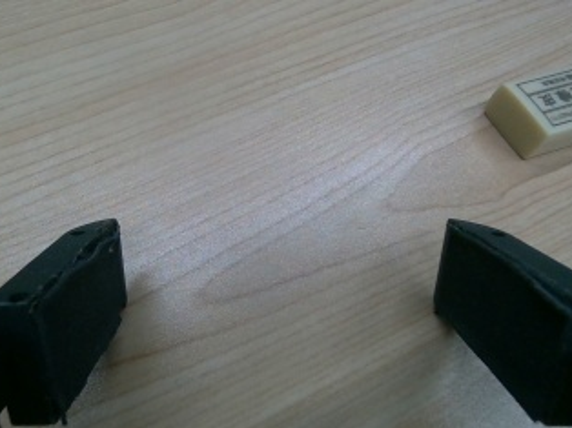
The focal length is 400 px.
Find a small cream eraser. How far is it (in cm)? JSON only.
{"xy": [556, 110], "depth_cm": 11.6}
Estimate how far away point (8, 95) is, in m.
0.136
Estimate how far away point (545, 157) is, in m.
0.124
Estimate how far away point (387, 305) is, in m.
0.102
